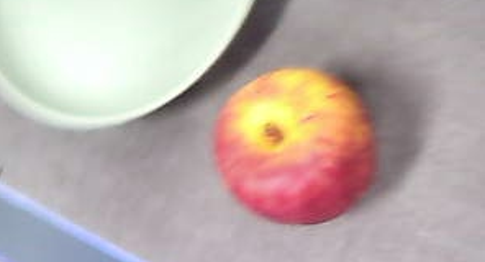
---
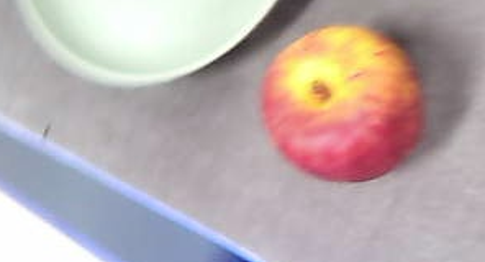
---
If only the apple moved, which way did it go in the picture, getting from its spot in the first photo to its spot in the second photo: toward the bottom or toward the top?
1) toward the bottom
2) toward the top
2
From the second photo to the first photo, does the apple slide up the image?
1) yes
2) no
2
